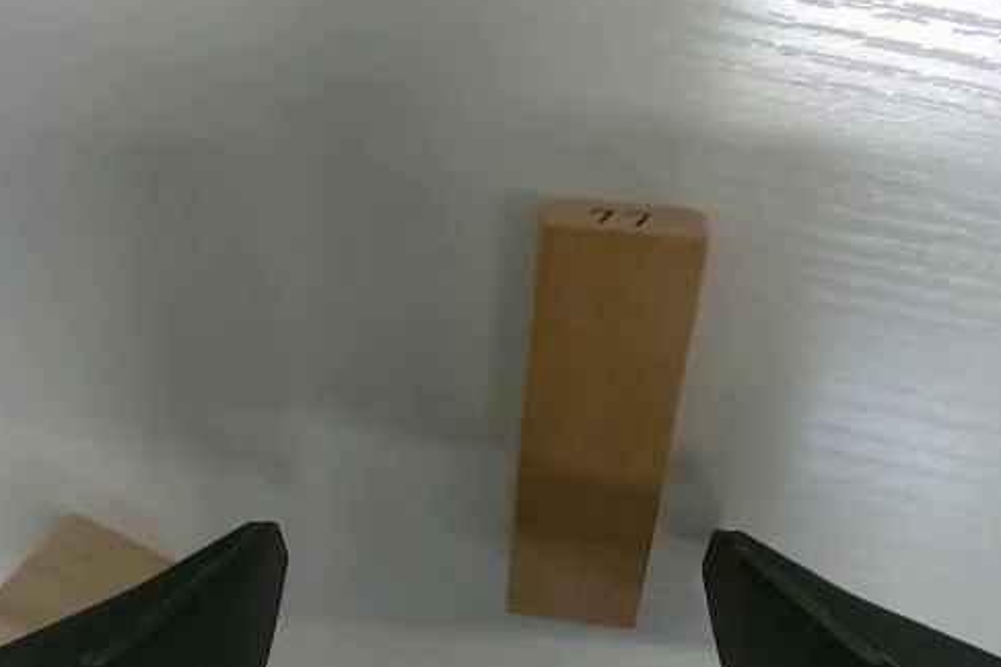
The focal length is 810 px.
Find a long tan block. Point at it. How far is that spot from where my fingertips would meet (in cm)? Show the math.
Where the fingertips would meet: pixel (487, 545), depth ≈ 14.9 cm
Long tan block: pixel (606, 414), depth ≈ 12.8 cm
Ahead = object depth − fingertip depth = 12.8 − 14.9 = -2.1 cm
Right of the fingertips ≈ 1.9 cm
Down from the fingertips ≈ -2.4 cm
Total distance = √(ahead² + right² + down²) = √((-2.1)² + 1.9² + (-2.4)²) = 3.7 cm
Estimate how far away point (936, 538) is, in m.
0.148
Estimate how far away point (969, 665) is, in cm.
8.2
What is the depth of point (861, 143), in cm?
11.6
